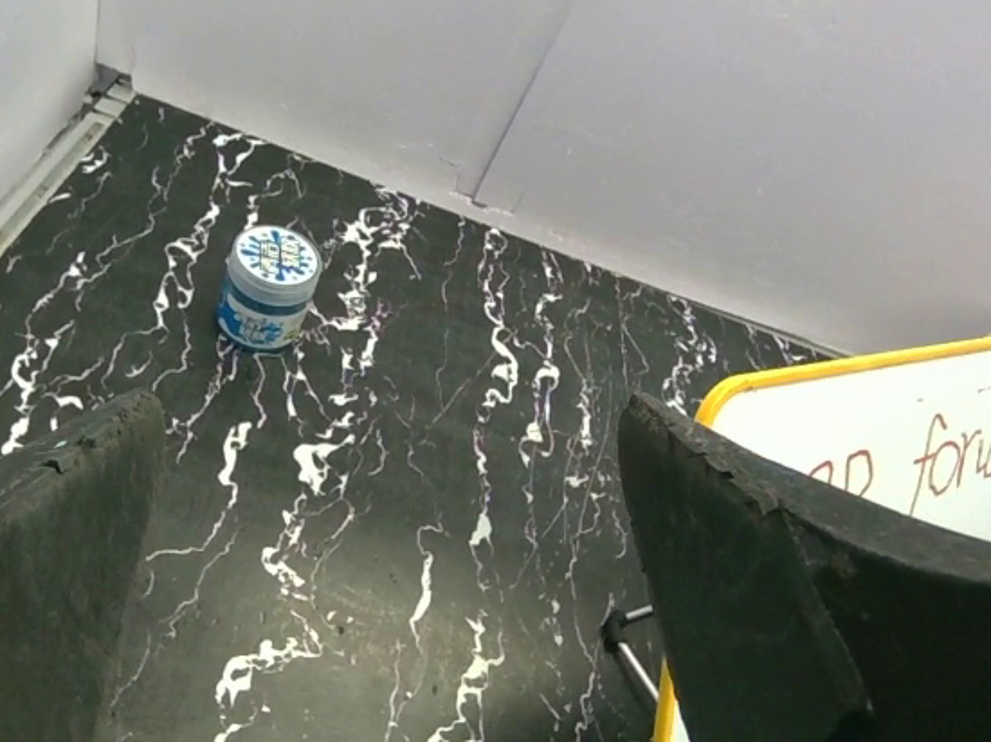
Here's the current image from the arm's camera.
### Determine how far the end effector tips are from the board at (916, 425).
The gap is 38.0 centimeters.

